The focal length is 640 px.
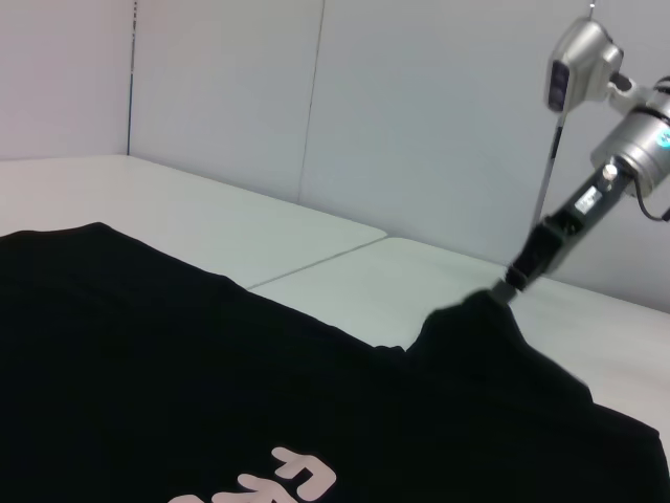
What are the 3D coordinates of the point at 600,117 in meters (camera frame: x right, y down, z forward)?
(0.336, -0.170, 0.794)

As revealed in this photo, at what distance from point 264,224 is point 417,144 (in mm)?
246

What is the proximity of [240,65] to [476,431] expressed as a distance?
29.66 inches

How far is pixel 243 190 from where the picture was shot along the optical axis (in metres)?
1.058

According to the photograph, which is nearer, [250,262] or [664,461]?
[664,461]

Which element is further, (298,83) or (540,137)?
(298,83)

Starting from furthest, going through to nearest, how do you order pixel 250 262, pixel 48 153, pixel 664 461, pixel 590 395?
pixel 48 153
pixel 250 262
pixel 590 395
pixel 664 461

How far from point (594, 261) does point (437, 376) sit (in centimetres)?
42.1

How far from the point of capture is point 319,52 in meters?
0.951

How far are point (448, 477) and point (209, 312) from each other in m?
0.267

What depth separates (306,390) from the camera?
1.555ft

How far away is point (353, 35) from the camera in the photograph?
921 millimetres

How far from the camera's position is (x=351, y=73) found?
935mm

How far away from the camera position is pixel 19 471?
0.351 m

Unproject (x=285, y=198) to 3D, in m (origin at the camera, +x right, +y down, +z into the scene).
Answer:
(-0.069, -0.093, 1.035)

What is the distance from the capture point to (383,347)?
0.557 m

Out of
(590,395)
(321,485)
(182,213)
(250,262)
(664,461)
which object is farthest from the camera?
(182,213)

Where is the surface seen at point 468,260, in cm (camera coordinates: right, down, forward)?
(19.4, 0.7, 88.1)

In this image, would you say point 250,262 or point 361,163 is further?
point 361,163

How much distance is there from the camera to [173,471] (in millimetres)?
369

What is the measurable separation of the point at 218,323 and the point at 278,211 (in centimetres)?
42.8

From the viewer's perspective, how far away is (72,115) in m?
1.056

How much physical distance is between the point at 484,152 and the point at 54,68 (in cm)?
67.0
